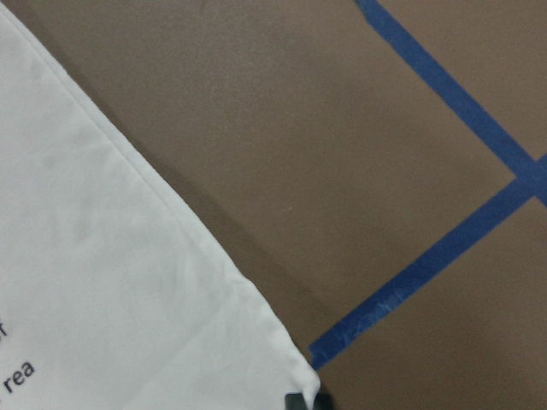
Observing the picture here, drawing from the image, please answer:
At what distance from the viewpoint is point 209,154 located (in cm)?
18.8

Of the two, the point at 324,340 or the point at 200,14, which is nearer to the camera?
the point at 324,340

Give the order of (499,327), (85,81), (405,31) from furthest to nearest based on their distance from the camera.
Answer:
(85,81), (405,31), (499,327)

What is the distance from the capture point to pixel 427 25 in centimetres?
18.0

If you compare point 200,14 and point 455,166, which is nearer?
point 455,166

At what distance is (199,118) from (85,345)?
119 millimetres

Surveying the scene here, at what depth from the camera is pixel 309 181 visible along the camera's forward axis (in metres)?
0.18

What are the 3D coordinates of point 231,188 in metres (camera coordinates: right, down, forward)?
(-0.020, -0.007, 0.184)

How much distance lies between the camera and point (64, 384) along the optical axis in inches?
7.16

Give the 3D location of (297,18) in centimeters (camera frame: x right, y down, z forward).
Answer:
(1.1, -8.9, 19.0)

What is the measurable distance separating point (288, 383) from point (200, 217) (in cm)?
8.2

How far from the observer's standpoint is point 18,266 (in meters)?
0.19

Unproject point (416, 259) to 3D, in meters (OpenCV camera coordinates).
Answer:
(0.060, 0.024, 0.168)

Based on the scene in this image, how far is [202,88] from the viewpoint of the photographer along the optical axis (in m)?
0.19

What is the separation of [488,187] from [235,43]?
13.4 centimetres

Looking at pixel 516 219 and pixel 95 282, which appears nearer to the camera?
pixel 516 219

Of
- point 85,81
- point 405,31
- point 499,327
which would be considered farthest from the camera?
point 85,81

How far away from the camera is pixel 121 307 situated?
18.3 centimetres

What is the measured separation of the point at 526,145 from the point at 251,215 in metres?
0.12

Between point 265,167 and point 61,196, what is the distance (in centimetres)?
10.3

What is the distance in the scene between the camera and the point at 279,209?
179 mm

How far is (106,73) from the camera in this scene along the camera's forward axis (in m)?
0.20

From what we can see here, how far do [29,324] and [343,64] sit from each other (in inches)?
7.59
